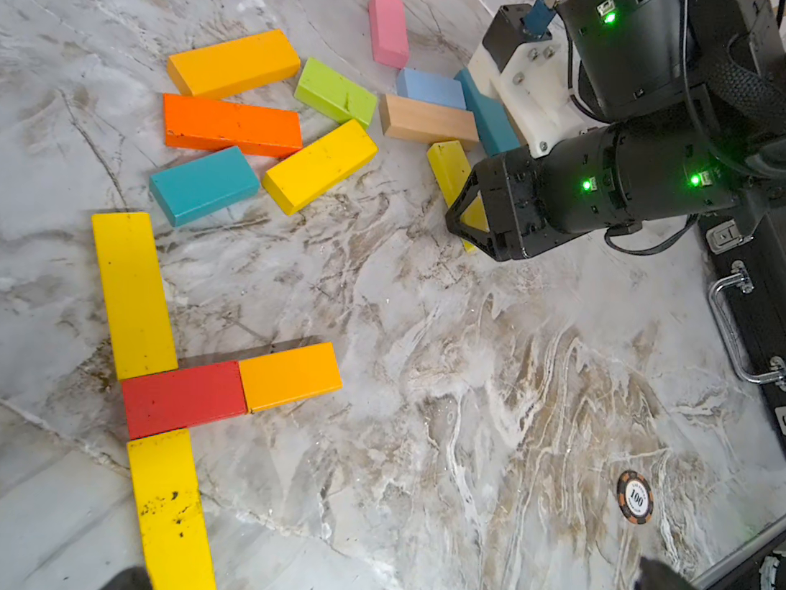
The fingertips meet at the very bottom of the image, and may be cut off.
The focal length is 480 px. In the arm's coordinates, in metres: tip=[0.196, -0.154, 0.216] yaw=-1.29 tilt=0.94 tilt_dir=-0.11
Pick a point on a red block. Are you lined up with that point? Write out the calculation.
Red block: pixel (183, 397)
Where the gripper would land if lowered vertically: (219, 543)
Gap right in the image ≈ -0.031 m
Gap up in the image ≈ 0.069 m
Image right, in the arm's axes = (cos(yaw), sin(yaw)) = (cos(-1.29), sin(-1.29)) = (0.277, -0.961)
Image up, in the arm's axes = (-sin(yaw), cos(yaw)) = (0.961, 0.277)
Move = gap right · image right + gap up · image up = -0.031 · (0.277, -0.961) + 0.069 · (0.961, 0.277) = (0.058, 0.049) m
Target = tip + move = (0.196, -0.154) + (0.058, 0.049) = (0.254, -0.105) m
Distance to move = √(0.058² + 0.049²) = 0.076 m
Lined up (within 0.02 m)? 0.076 ≥ 0.02, so no
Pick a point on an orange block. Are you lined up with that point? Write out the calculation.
Orange block: pixel (208, 124)
Where the gripper would land if lowered vertically: (219, 543)
Gap right in the image ≈ -0.041 m
Gap up in the image ≈ 0.237 m
Image right, in the arm's axes = (cos(yaw), sin(yaw)) = (cos(-1.29), sin(-1.29)) = (0.277, -0.961)
Image up, in the arm's axes = (-sin(yaw), cos(yaw)) = (0.961, 0.277)
Move = gap right · image right + gap up · image up = -0.041 · (0.277, -0.961) + 0.237 · (0.961, 0.277) = (0.216, 0.105) m
Target = tip + move = (0.196, -0.154) + (0.216, 0.105) = (0.412, -0.049) m
Distance to move = √(0.216² + 0.105²) = 0.240 m
Lined up (within 0.02 m)? 0.240 ≥ 0.02, so no
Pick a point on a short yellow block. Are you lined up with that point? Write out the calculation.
Short yellow block: pixel (231, 67)
Where the gripper would land if lowered vertically: (219, 543)
Gap right in the image ≈ -0.032 m, after correcting for the viewing angle (in raw pixels, the point is right of the landing spot)
Gap up in the image ≈ 0.286 m
Image right, in the arm's axes = (cos(yaw), sin(yaw)) = (cos(-1.29), sin(-1.29)) = (0.277, -0.961)
Image up, in the arm's axes = (-sin(yaw), cos(yaw)) = (0.961, 0.277)
Move = gap right · image right + gap up · image up = -0.032 · (0.277, -0.961) + 0.286 · (0.961, 0.277) = (0.266, 0.110) m
Target = tip + move = (0.196, -0.154) + (0.266, 0.110) = (0.462, -0.044) m
Distance to move = √(0.266² + 0.110²) = 0.288 m
Lined up (within 0.02 m)? 0.288 ≥ 0.02, so no
